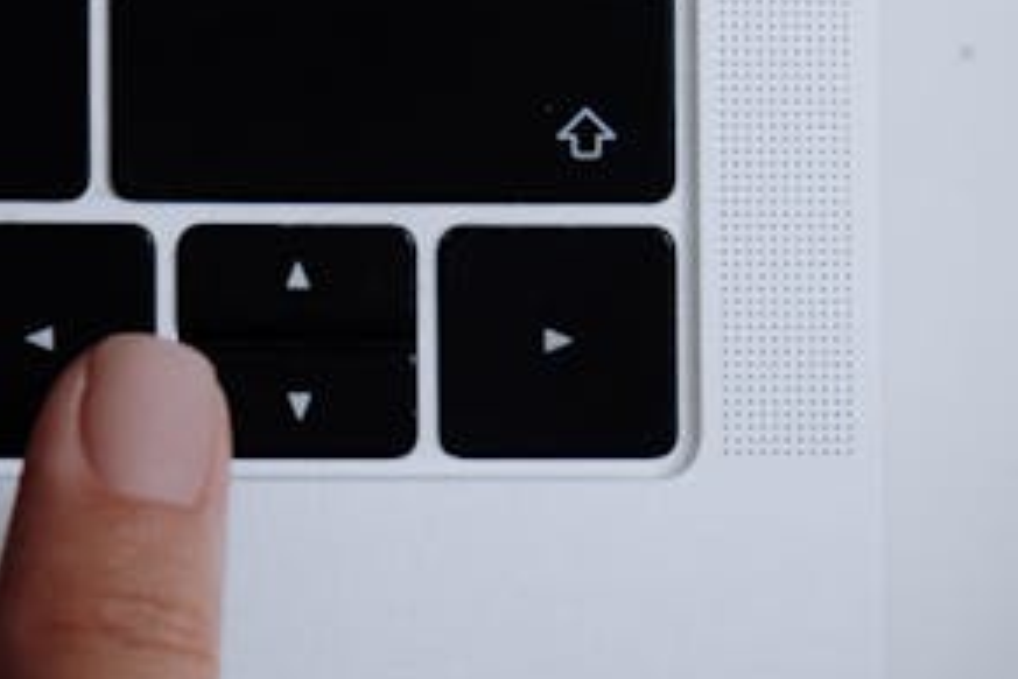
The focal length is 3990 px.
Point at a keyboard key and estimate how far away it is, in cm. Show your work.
Pixel: (393, 85)
Opposite edges: (113, 85), (673, 85)
Size in pixels = 673 - 113 = 560 px
Actual size ≈ 4.0 cm
Depth = focal length * actual size / size in pixels = 3990 * 4.0 / 560 = 28.5 cm
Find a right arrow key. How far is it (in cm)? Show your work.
Pixel: (557, 341)
Opposite edges: (439, 327), (676, 358)
Size in pixels = sqrt((676 - 439)^2 + (358 - 327)^2) = 239 px
Actual size ≈ 1.7 cm
Depth = focal length * actual size / size in pixels = 3990 * 1.7 / 239 = 28.4 cm
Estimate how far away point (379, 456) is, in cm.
28.4
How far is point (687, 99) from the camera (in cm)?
28.7
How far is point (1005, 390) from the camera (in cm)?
29.8
